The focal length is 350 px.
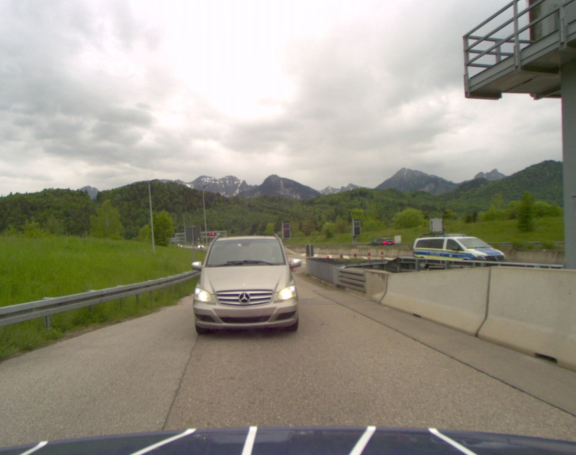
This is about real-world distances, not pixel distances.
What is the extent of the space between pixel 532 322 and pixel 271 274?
389 cm

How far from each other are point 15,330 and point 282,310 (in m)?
4.37

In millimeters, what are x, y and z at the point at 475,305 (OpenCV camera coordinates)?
(3102, 1338, 6144)

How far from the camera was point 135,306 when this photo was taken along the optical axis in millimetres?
9743

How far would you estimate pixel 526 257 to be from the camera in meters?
23.4

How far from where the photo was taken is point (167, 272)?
17119 millimetres

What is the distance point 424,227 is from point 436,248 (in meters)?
55.0

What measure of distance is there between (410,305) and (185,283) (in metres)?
8.59

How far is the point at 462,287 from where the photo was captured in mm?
6535

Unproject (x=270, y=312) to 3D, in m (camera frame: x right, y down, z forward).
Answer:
(-0.31, 1.39, 5.59)

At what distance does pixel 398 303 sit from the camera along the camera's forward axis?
8585 millimetres

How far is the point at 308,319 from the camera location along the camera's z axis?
811 cm

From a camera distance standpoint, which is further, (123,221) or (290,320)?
(123,221)

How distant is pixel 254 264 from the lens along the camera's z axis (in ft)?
27.2

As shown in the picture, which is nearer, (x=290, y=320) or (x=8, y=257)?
(x=290, y=320)

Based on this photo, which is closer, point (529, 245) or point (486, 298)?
point (486, 298)

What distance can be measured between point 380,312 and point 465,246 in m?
12.3

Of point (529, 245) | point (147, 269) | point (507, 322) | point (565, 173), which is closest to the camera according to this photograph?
point (507, 322)

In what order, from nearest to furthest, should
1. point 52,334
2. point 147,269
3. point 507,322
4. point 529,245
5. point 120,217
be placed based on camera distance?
1. point 507,322
2. point 52,334
3. point 147,269
4. point 529,245
5. point 120,217

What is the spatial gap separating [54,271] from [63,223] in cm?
2940

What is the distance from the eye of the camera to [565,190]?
7.27 m

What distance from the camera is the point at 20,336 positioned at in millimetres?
5988

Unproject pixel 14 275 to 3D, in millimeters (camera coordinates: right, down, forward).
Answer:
(-7885, 1382, 9239)
